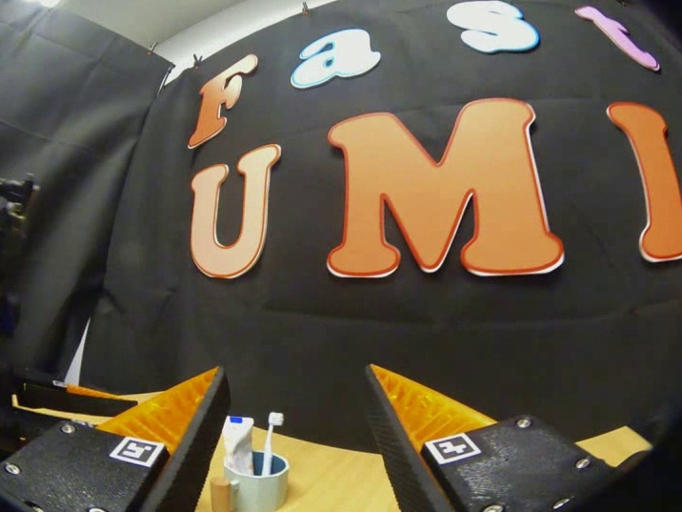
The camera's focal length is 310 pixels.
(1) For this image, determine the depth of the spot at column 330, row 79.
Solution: 59.7 cm
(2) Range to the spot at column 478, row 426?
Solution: 8.5 cm
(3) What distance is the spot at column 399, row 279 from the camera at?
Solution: 46.5 cm
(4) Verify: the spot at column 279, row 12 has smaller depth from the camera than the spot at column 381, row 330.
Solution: no
